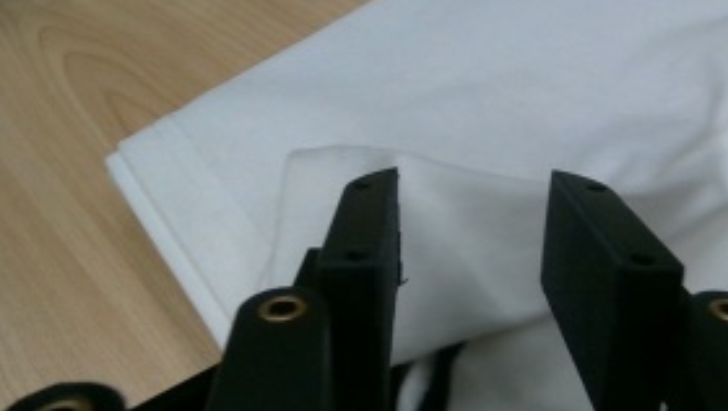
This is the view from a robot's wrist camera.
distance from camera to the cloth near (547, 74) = 0.167 metres.
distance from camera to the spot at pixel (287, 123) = 0.180 metres.
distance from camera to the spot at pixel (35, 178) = 0.223 metres.
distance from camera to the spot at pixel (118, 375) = 0.172 metres.
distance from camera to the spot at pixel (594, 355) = 0.076 metres.
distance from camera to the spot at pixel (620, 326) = 0.070 metres.
